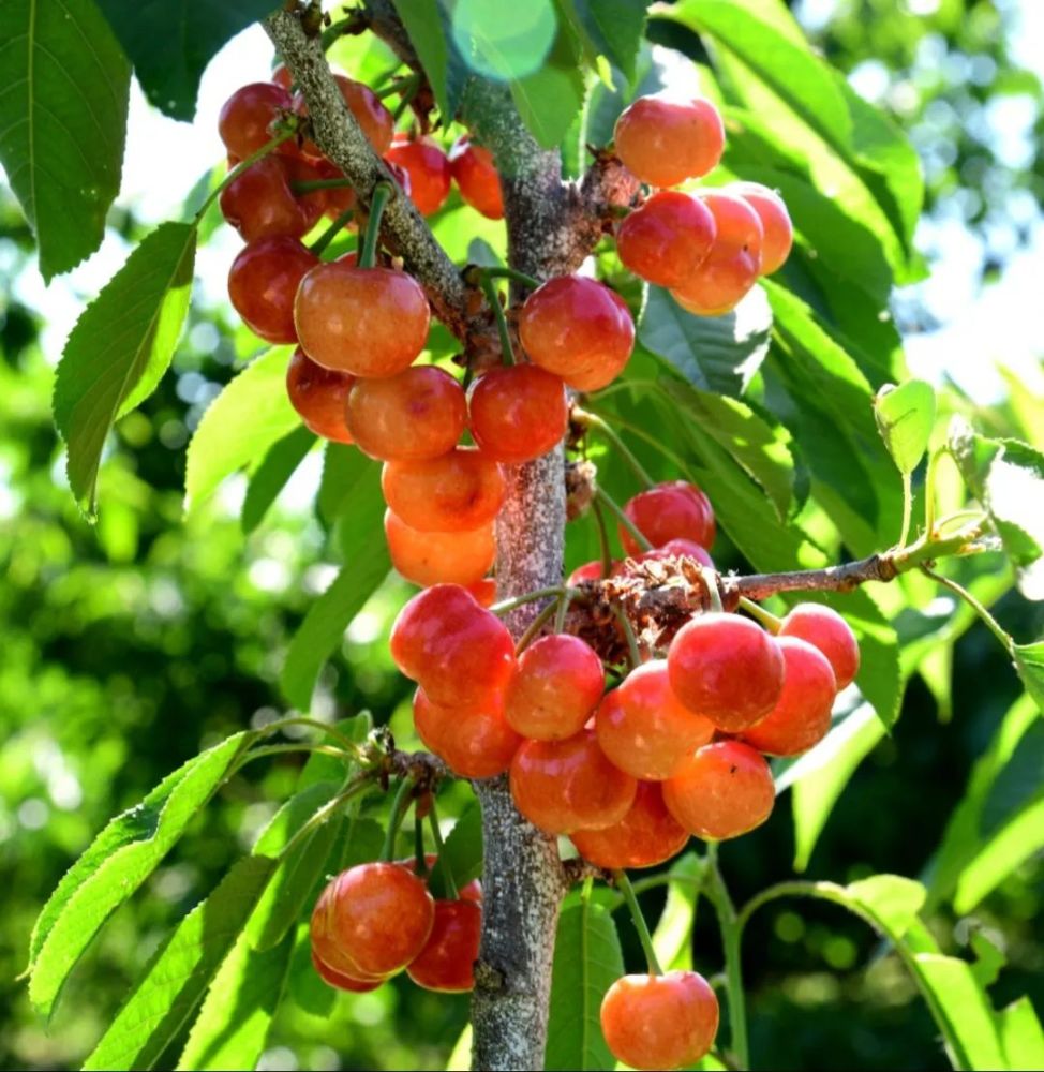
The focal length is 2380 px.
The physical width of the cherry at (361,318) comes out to 24 millimetres.
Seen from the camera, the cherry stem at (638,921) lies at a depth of 440 millimetres.
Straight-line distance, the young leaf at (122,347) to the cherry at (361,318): 58 millimetres.
